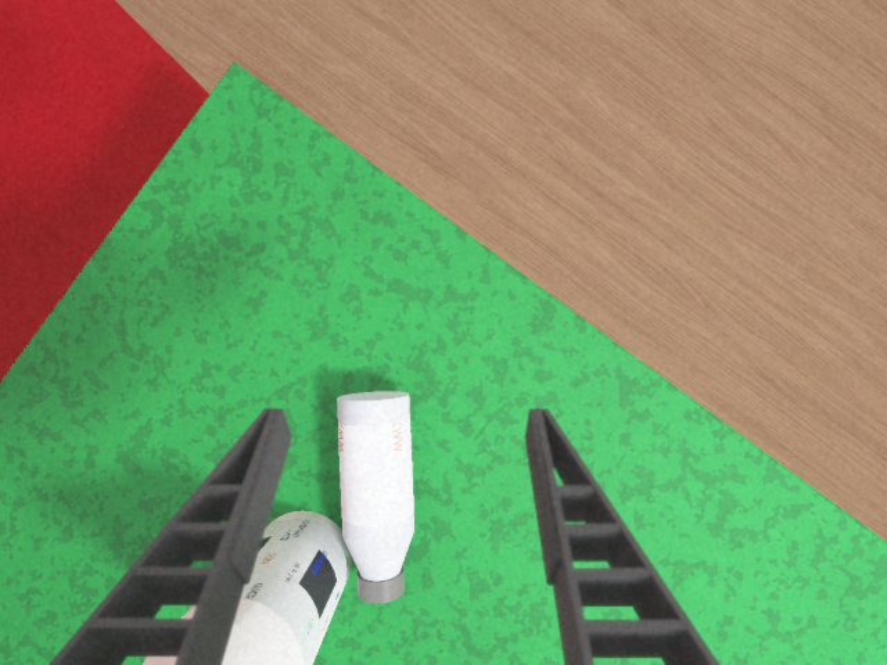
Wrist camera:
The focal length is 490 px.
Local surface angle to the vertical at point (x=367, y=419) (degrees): 89 degrees
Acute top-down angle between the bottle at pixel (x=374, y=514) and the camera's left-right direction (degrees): 88 degrees
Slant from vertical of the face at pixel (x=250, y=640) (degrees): 28 degrees
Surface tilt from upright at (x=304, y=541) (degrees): 0 degrees
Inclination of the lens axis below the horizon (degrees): 89 degrees
